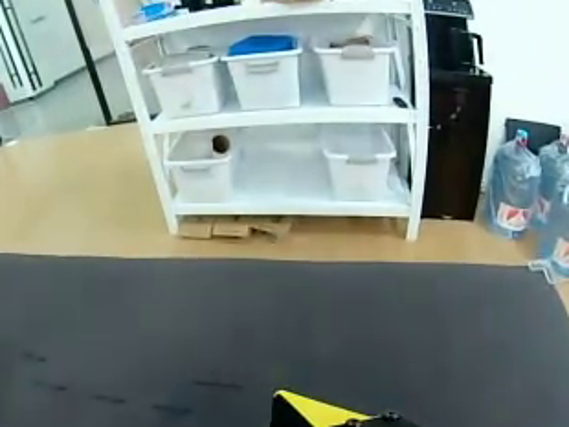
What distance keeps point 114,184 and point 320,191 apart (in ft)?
4.551

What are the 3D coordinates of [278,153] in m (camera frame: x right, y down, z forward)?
(-0.024, -0.304, 1.968)

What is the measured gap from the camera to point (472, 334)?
36.5 centimetres

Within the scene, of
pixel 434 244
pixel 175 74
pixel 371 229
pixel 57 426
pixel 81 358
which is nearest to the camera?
pixel 57 426

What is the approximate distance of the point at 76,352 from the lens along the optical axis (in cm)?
35.5

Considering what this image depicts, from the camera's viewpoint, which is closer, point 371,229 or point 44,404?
point 44,404

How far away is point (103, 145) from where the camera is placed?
2.949 metres

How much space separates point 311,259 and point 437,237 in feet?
1.996

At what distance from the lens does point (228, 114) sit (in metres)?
1.441

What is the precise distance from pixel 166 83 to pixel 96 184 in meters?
1.275

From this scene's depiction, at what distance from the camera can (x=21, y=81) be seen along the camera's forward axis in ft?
10.340

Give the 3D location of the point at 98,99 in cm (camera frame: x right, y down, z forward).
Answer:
(-166.0, -112.2, 324.3)

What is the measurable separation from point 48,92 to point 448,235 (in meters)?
3.640

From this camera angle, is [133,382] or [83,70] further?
[83,70]

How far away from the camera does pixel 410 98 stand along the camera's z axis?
1485 mm

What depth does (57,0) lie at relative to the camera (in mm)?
2714

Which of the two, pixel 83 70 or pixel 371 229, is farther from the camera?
pixel 83 70

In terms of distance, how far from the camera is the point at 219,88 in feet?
4.761

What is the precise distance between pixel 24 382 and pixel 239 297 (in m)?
0.259

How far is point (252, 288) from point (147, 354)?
0.139m

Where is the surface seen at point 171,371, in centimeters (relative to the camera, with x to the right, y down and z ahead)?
(-10.3, 15.3, 34.1)

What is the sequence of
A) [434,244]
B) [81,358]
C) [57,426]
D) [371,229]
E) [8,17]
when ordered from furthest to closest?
1. [8,17]
2. [371,229]
3. [434,244]
4. [81,358]
5. [57,426]

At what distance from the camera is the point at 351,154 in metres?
1.541
